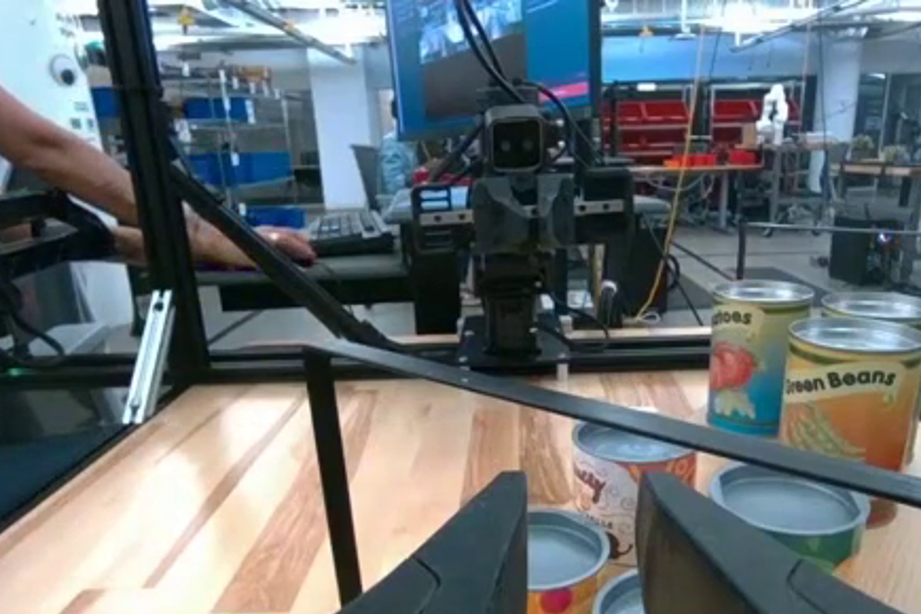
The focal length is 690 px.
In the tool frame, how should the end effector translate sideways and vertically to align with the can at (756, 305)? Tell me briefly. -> Move the gripper 14.7 cm right and 5.5 cm down.
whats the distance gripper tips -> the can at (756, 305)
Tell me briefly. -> 38.6 cm, roughly.
